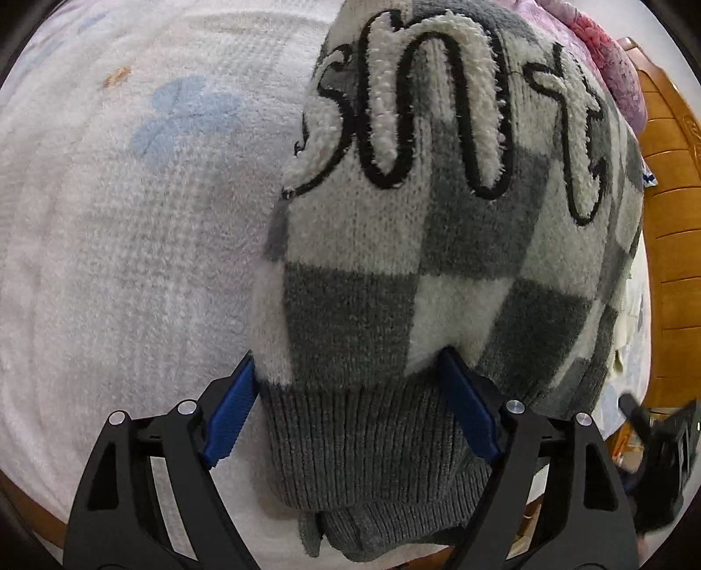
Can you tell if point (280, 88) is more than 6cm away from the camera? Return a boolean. True
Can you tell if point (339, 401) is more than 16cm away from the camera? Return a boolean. False
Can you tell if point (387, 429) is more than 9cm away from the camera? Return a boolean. True
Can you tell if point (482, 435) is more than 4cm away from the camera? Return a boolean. True
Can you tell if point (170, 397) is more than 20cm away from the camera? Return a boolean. False
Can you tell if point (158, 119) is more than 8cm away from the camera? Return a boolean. True
